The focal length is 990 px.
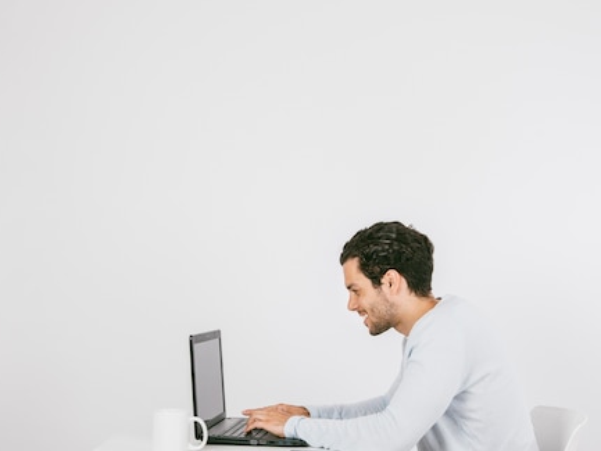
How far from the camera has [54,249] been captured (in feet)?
13.7

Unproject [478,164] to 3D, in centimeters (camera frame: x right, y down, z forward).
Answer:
(74, -25, 413)

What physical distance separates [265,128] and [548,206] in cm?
122

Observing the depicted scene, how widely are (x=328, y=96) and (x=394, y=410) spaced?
1.97 meters

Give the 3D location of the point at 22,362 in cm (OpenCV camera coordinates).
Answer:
(-117, 58, 417)

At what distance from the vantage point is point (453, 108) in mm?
4164

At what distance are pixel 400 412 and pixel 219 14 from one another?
2.30 m

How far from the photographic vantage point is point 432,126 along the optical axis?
416 centimetres

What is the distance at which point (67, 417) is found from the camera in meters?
4.16

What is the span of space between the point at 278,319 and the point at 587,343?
4.18 feet

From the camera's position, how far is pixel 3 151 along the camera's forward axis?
423 cm

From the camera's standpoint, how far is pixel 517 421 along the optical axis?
2640 millimetres

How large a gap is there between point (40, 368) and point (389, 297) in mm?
1937

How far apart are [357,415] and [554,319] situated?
1367 mm

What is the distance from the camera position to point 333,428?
99.8 inches

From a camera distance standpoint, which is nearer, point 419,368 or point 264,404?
point 419,368

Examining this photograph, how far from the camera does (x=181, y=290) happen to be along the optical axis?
414 cm

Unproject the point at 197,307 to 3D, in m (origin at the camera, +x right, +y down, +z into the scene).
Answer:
(-0.43, 0.34, 4.13)

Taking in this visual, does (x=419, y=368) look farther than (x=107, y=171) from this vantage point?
No

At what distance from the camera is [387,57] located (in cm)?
420
